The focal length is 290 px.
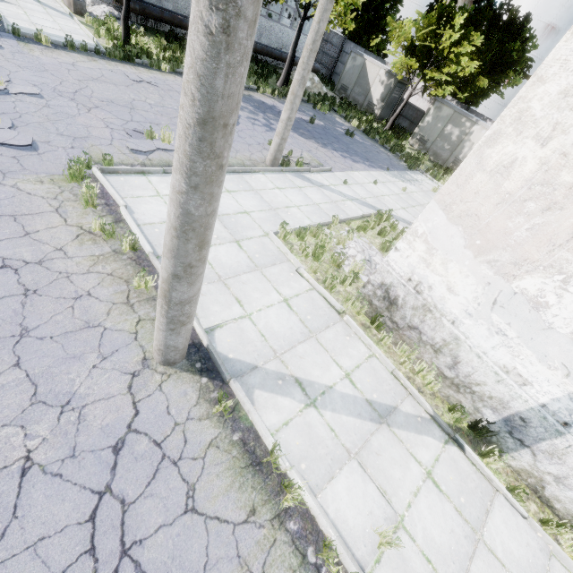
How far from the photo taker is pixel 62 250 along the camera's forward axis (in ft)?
16.8

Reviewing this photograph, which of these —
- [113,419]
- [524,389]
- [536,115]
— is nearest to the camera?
[113,419]

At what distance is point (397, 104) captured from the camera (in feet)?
80.9

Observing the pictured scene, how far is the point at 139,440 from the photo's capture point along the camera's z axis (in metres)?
3.66

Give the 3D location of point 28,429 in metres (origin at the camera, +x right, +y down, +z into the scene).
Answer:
(-3.02, 1.67, 3.35)

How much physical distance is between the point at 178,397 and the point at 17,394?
6.17 feet

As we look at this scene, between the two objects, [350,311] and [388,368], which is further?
[350,311]

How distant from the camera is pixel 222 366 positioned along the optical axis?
4.58m

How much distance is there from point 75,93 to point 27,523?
11.3m

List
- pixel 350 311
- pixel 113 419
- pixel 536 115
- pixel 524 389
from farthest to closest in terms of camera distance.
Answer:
pixel 350 311
pixel 524 389
pixel 536 115
pixel 113 419

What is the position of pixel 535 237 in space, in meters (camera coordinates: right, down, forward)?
(3.74, -0.73, 4.30)

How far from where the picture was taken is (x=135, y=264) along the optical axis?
5484mm

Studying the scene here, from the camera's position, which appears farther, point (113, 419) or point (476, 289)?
point (476, 289)

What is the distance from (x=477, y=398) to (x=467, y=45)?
22.3 meters

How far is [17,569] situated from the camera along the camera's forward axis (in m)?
2.67

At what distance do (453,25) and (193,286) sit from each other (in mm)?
24040

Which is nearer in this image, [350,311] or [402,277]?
[402,277]

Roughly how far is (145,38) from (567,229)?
21.5 meters

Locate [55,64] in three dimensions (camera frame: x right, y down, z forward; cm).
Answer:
(-801, -767, 991)

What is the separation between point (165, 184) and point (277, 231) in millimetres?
3201

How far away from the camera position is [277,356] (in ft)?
17.2

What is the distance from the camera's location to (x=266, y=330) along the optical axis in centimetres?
555

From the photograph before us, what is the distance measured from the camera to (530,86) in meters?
3.92
